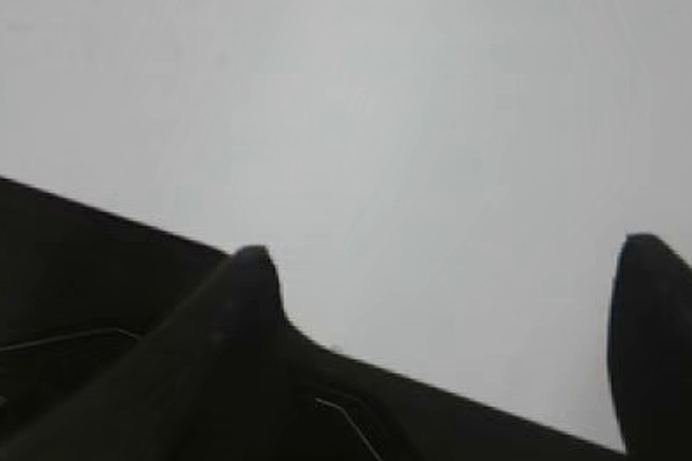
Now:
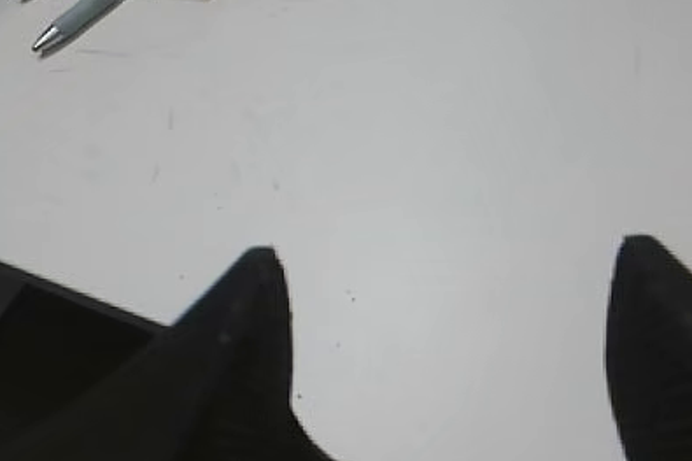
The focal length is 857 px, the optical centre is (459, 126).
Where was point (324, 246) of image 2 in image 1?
[280, 128]
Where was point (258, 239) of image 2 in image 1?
[210, 123]
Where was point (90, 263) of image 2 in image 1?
[40, 158]
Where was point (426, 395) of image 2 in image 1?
[396, 279]
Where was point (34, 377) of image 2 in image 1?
hidden
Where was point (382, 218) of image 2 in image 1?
[337, 93]
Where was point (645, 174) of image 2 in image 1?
[612, 27]
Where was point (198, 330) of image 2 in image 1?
on the gripper
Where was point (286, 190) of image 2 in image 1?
[231, 65]
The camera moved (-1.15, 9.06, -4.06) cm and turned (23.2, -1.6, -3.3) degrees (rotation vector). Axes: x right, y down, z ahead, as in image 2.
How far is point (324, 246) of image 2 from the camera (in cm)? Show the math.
In image 1: (280, 128)
Lens distortion: small
Without the rotation = (280, 128) rotated by (-23.2, 1.6, 3.3) degrees = (280, 483)
Disparity in y = 483 − 246 = 237 px
Pixels from centre = 483 − 126 = 357 px
Depth = (focal length × move down − pixels from centre × move ahead) / disparity = (857 × 9.06 − 357 × (-4.06)) / 237 = (7764.42 − (-1449.42)) / 237 = 9213.84 / 237 = 38.9 cm
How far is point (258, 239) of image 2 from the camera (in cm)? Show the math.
In image 1: (210, 123)
Lens distortion: small
Without the rotation = (210, 123) rotated by (-23.2, 1.6, 3.3) degrees = (207, 473)
Disparity in y = 473 − 239 = 234 px
Pixels from centre = 473 − 126 = 347 px
Depth = (focal length × move down − pixels from centre × move ahead) / disparity = (857 × 9.06 − 347 × (-4.06)) / 234 = (7764.42 − (-1408.82)) / 234 = 9173.24 / 234 = 39.2 cm
